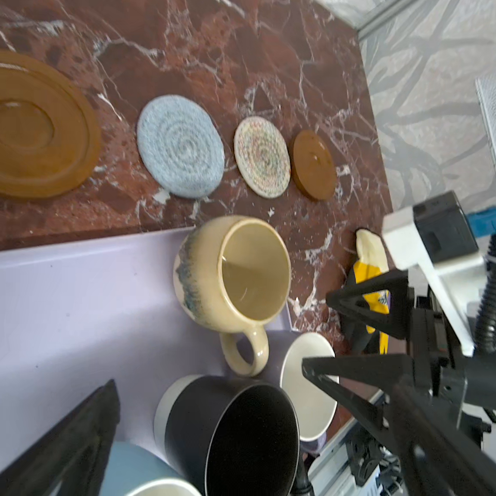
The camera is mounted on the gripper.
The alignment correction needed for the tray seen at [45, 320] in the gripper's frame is 15 cm left and 6 cm down.
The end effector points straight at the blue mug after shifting 6 cm left and 9 cm down.
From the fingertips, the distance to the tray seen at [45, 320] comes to 20 cm.
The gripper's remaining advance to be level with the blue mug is 3 cm.
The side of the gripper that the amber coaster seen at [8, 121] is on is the left.
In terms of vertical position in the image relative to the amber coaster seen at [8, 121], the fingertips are further down.
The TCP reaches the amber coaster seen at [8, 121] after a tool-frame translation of 18 cm left, 6 cm up and 17 cm forward.
